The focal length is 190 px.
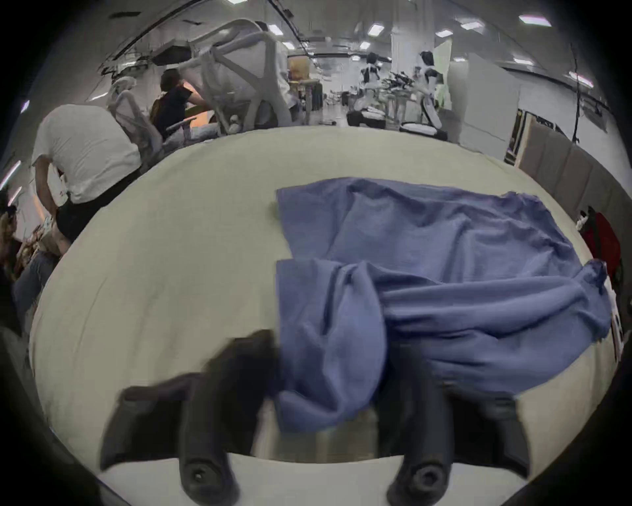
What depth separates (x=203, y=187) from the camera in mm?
304

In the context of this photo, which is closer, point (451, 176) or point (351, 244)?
point (351, 244)

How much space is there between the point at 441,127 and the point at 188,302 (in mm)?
3155

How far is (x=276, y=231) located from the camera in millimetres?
197

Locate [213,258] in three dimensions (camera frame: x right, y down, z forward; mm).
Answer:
(-106, 5, 174)

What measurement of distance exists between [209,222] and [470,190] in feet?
1.506

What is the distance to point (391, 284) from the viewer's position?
0.157 meters

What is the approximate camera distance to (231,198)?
258 millimetres

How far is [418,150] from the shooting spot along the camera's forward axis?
0.452 metres

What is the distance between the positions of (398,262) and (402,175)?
206mm

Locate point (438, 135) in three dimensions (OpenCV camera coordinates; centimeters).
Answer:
(167.5, -161.6, 187.2)

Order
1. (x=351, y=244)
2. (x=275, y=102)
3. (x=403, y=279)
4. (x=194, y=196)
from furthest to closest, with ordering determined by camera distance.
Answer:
1. (x=275, y=102)
2. (x=194, y=196)
3. (x=351, y=244)
4. (x=403, y=279)

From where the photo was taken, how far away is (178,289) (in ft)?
0.482

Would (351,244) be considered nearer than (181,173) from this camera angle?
Yes

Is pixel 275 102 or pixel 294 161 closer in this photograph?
pixel 294 161

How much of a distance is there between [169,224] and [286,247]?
8.04 inches

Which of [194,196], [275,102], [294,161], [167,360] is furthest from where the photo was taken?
[275,102]

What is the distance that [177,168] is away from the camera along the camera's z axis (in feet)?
1.486

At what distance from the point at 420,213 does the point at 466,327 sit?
0.158m

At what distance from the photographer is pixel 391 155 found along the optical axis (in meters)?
0.386

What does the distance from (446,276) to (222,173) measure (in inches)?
16.84

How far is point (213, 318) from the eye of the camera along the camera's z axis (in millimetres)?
128

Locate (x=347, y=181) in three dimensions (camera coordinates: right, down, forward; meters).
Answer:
(0.039, -0.093, 0.227)
